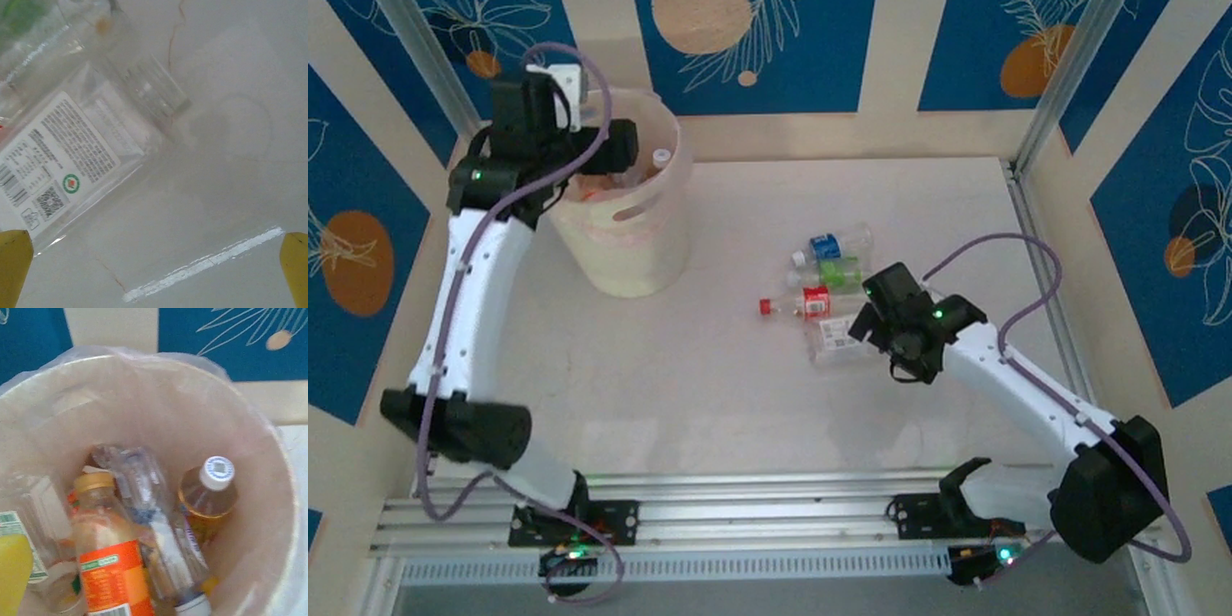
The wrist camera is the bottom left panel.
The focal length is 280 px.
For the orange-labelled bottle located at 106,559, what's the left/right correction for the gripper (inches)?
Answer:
2.2 in left.
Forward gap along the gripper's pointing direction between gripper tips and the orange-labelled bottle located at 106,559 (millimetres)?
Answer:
Around 106 mm.
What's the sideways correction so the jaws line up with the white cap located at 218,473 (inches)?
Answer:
1.8 in right.
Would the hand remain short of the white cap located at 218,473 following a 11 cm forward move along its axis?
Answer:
Yes.
